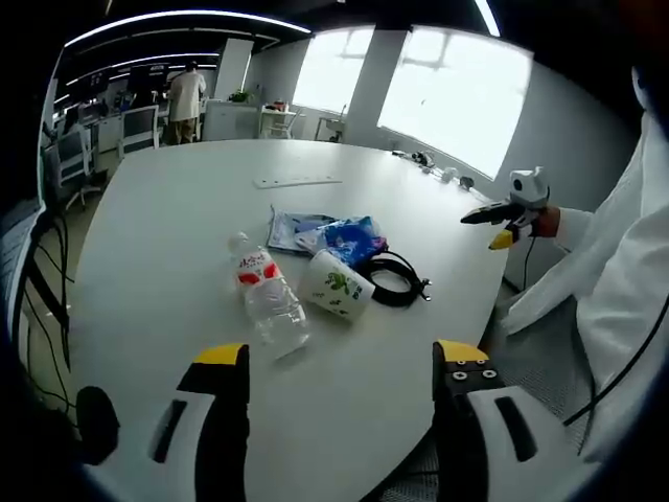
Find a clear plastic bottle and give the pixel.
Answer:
[267,297]

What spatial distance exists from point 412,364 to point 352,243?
212 mm

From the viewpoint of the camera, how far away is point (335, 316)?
0.28m

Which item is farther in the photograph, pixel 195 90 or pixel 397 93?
pixel 397 93

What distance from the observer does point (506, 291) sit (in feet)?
6.59

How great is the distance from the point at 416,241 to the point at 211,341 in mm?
465

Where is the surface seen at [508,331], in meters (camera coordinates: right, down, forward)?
(0.291, 0.142, 0.281)

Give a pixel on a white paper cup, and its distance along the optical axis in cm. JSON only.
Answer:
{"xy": [338, 284], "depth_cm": 25.0}

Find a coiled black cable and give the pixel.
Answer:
(394, 276)

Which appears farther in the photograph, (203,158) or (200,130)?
(200,130)

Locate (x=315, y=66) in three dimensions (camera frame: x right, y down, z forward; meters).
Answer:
(-0.510, -3.575, 3.186)

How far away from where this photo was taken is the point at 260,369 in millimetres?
191

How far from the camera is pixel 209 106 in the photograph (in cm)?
110.6

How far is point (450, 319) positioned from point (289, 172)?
23.71 inches

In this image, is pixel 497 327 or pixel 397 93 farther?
pixel 397 93

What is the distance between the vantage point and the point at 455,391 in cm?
6.3

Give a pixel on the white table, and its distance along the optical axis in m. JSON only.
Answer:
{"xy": [167, 209], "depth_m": 0.347}

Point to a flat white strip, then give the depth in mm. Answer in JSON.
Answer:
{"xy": [298, 182], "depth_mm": 603}

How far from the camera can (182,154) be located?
2.027ft

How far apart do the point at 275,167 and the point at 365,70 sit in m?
3.13

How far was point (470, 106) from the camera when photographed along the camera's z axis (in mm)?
1794

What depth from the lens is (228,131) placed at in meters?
1.28

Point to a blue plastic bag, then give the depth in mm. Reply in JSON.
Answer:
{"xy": [332, 235], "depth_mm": 352}
